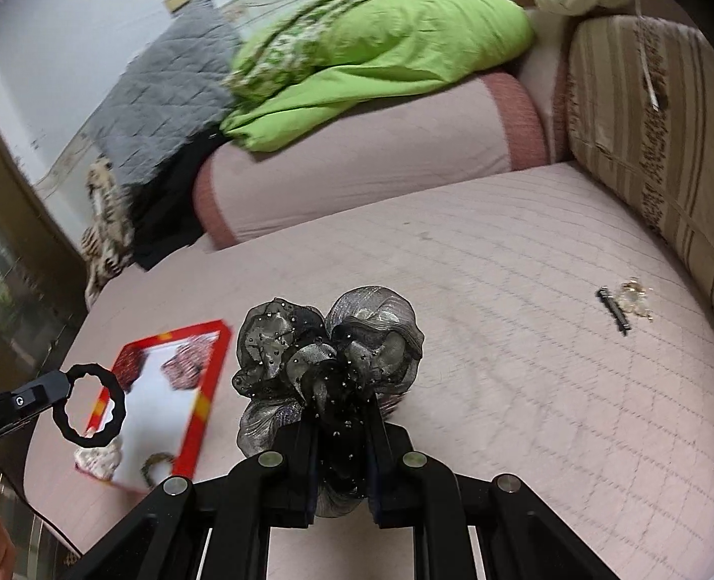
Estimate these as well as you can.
[request] Give me the depth of the grey scrunchie at (x=327, y=354).
[reply] 103 millimeters
[request] In this photo, does the surface at (x=177, y=426) lie less than 200 millimeters from the point the shot was taken from? Yes or no?
[reply] No
[request] Can you estimate how far the grey scrunchie at (x=327, y=354) is from the surface at (x=329, y=242)?
[reply] 430 millimeters
[request] i need the depth for the surface at (x=425, y=293)
[reply] 365 millimeters
[request] Looking at this photo, is the surface at (x=329, y=242) farther from the camera than the surface at (x=273, y=307)? Yes or no?
[reply] Yes
[request] distance from camera to the surface at (x=536, y=267)?
[reply] 333 millimeters
